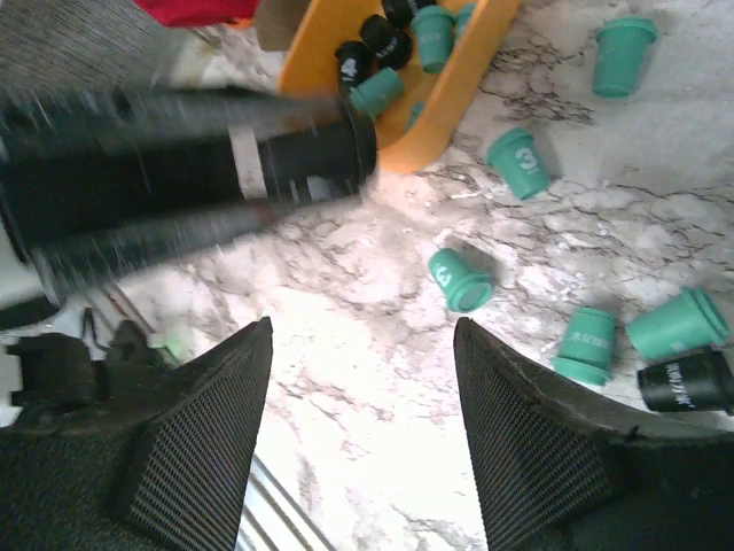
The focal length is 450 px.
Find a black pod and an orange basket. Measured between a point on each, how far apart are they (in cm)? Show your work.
Black pod: pixel (391, 45), depth: about 38.1 cm
Orange basket: pixel (333, 22), depth: about 40.0 cm
Difference across the image: about 6.0 cm
Depth difference = 40.0 - 38.1 = 1.9 cm
Total distance = sqrt(difference across the image^2 + depth difference^2) = sqrt(6.0^2 + 1.9^2) = 6.3 cm
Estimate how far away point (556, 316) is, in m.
0.305
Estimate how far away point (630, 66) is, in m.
0.283
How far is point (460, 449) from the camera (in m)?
0.325
